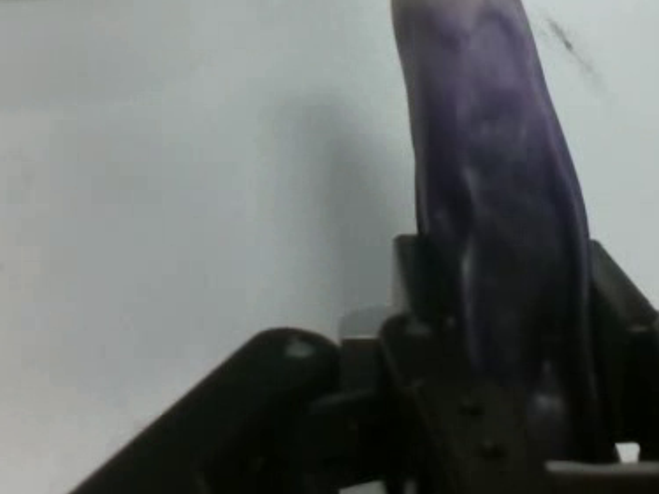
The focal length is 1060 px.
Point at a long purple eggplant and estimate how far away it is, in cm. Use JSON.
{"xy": [499, 203], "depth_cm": 15.7}
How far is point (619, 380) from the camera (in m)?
0.147
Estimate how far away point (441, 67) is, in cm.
16.2
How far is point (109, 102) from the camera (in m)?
0.275
